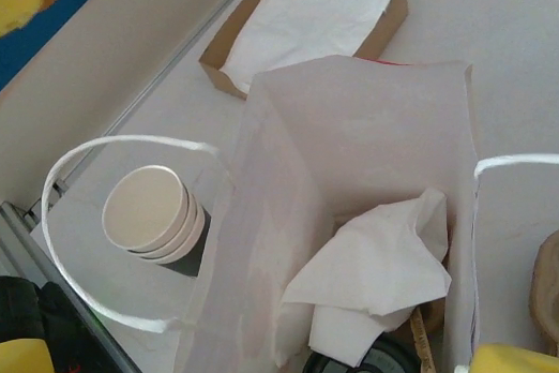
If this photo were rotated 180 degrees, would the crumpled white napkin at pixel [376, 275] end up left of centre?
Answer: yes
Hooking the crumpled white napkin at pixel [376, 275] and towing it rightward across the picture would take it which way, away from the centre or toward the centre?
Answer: away from the centre
